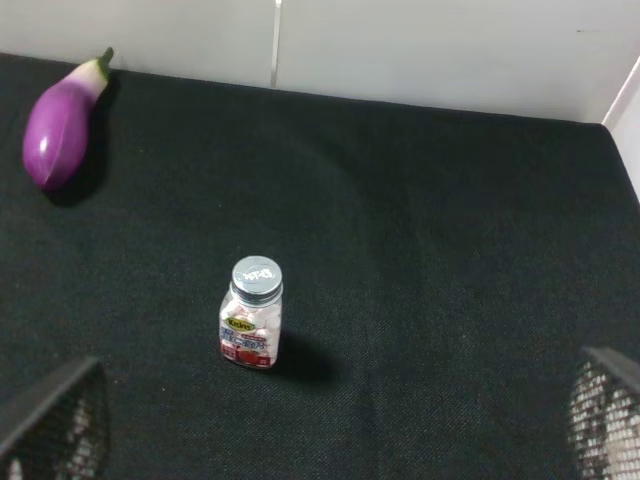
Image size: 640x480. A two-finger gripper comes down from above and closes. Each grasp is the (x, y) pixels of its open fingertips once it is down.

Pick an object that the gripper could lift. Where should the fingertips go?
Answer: [[205, 302], [296, 307]]

